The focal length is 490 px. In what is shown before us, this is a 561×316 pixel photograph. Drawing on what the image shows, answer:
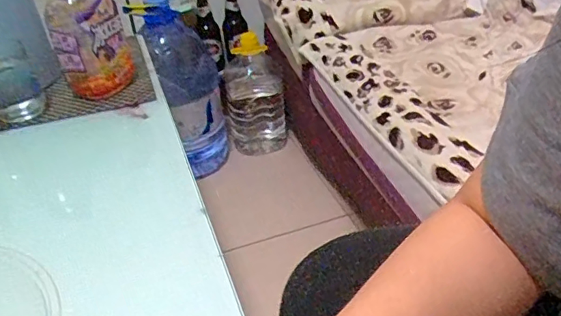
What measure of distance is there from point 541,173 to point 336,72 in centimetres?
70.1

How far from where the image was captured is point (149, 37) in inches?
45.26

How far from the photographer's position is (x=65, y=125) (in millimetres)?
701

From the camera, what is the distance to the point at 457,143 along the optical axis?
72.6cm

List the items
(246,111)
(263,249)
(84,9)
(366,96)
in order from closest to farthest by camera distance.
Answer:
(84,9), (366,96), (263,249), (246,111)

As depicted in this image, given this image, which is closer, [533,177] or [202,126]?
[533,177]

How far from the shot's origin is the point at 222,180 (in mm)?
1387

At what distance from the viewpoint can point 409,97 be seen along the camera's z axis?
84.3 centimetres

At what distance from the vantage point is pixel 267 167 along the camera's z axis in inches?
56.84

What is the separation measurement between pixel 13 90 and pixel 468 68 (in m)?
0.784

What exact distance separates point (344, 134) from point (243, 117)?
28.2cm

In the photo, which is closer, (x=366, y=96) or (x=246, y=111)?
(x=366, y=96)

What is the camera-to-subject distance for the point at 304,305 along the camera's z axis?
426 millimetres

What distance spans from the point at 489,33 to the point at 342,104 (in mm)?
438

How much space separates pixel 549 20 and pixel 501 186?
3.273 feet

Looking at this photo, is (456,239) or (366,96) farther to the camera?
(366,96)

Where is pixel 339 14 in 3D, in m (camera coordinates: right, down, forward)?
(0.131, -0.318, 1.098)

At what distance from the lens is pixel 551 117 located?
10.79 inches

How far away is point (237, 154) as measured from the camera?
1383mm

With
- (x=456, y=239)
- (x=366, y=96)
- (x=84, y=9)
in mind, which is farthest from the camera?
(x=366, y=96)

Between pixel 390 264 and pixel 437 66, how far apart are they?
69.7 centimetres

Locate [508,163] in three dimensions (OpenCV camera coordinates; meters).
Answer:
(0.141, 0.003, 0.306)

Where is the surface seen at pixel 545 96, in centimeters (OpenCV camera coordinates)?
(14.8, -3.5, 27.6)
